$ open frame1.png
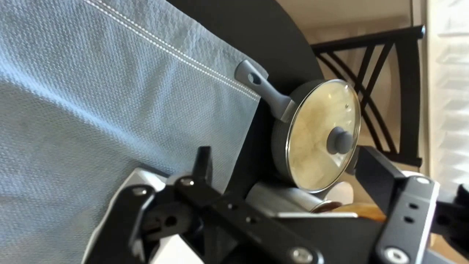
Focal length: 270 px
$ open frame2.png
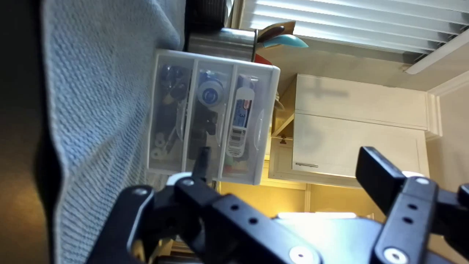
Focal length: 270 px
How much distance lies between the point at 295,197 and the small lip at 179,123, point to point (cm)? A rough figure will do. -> The distance is about 414 centimetres.
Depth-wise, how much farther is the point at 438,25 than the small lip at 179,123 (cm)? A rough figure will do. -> Roughly 94 centimetres.
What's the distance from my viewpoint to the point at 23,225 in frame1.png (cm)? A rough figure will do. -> About 36 centimetres.
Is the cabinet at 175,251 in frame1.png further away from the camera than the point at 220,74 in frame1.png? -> no
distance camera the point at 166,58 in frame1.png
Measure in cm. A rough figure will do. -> Estimated at 41 centimetres.
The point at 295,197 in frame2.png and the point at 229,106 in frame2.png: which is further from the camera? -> The point at 295,197 in frame2.png, I'd say.
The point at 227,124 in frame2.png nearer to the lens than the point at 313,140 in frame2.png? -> yes
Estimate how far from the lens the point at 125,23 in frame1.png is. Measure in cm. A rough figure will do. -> That's 36 centimetres.
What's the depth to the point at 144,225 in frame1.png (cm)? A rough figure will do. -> Roughly 9 centimetres from the viewpoint.
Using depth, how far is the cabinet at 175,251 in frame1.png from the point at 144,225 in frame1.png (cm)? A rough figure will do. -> About 24 centimetres apart.
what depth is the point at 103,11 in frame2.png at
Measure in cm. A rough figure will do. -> The point at 103,11 in frame2.png sits about 20 centimetres away.
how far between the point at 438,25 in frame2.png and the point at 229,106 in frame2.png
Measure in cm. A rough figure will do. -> Around 146 centimetres, point to point.
